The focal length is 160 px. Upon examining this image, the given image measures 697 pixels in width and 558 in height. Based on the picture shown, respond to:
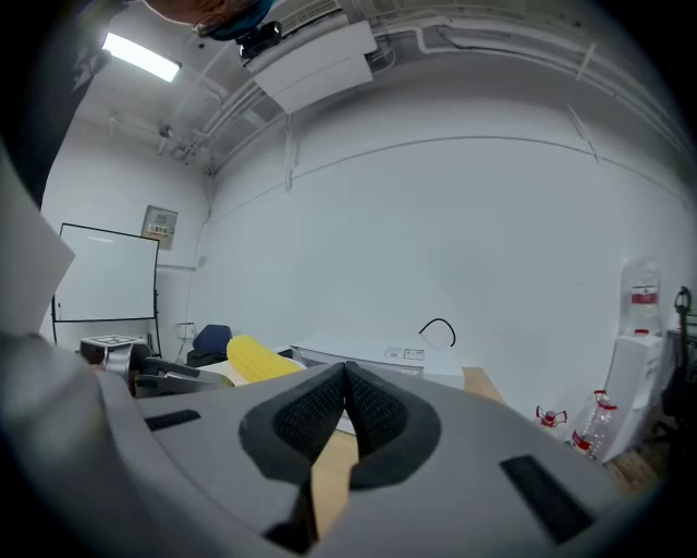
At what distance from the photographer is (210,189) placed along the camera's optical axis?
1857mm

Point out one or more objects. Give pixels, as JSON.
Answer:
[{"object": "water bottle", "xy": [643, 300]}, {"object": "little notice", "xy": [159, 223]}, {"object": "whiteboard", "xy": [104, 271]}]

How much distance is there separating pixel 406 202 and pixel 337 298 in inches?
27.08

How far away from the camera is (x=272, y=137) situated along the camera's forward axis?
1.42 metres

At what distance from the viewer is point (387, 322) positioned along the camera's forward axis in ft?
2.81

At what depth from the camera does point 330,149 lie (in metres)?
1.08

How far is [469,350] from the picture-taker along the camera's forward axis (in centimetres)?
67.7

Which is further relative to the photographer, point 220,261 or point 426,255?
point 220,261

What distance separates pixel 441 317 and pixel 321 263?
29.87 inches

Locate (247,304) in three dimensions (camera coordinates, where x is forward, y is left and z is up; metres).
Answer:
(1.329, 0.897, -0.226)

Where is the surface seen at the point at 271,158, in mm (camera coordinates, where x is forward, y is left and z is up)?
(1365, 778, 1229)

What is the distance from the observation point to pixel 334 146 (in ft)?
3.50

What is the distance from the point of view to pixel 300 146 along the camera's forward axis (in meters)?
1.22

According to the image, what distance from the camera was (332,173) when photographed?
1.05 metres

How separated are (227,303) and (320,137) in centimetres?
181.7

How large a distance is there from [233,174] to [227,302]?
162.7cm

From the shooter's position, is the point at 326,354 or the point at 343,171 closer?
the point at 326,354
